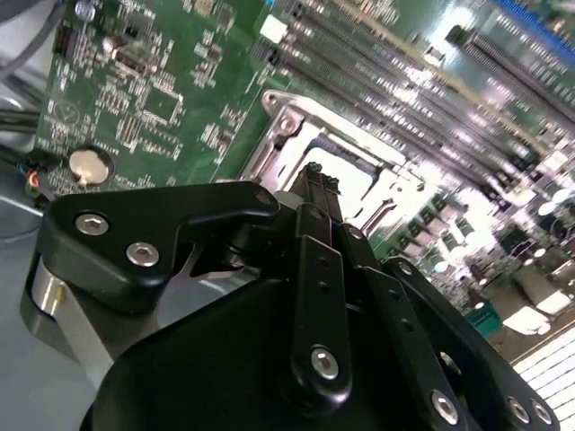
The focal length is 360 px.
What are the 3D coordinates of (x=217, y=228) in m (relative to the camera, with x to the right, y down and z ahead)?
(-0.019, 0.004, 0.098)

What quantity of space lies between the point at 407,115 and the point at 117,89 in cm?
14.0

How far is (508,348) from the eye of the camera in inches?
9.03

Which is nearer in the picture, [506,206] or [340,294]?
[340,294]

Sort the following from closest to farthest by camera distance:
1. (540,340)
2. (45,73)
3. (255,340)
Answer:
1. (255,340)
2. (45,73)
3. (540,340)

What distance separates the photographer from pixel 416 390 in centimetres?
6.5

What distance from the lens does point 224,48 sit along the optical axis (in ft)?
0.52

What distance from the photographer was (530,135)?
176mm

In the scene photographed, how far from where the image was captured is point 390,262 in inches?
4.68

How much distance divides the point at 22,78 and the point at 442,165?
222mm

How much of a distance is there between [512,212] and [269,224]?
0.14 meters

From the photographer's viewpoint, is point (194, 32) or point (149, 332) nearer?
point (149, 332)

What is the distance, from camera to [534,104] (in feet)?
0.55

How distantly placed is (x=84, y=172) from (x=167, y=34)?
0.09m

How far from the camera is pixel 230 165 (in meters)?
0.19

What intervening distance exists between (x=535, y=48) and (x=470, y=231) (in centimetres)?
9.7

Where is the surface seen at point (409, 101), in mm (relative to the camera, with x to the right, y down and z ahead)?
(59, -53, 169)

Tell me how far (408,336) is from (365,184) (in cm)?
11.9

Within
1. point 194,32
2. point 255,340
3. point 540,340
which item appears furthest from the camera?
point 540,340

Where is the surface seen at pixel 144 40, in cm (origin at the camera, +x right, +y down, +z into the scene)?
(-6.3, -7.7, 15.8)

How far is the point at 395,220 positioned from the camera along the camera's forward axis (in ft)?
0.68

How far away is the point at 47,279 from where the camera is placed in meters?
0.07
